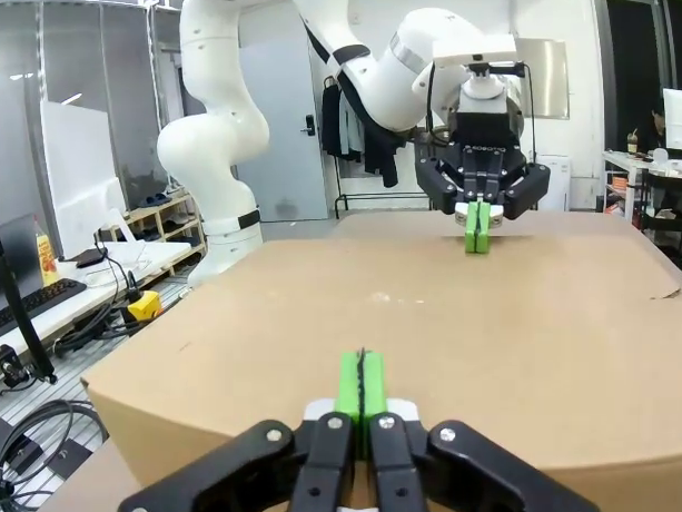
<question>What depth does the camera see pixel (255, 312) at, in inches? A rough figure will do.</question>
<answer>9 inches</answer>
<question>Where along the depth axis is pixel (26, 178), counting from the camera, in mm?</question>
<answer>2109 millimeters</answer>
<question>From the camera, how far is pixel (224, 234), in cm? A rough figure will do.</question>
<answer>72 centimeters</answer>
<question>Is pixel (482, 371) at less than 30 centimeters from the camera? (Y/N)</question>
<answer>Y</answer>
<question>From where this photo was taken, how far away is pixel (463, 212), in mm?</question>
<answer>309 millimeters</answer>
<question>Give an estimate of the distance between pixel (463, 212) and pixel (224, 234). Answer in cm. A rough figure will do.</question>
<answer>52 centimeters</answer>
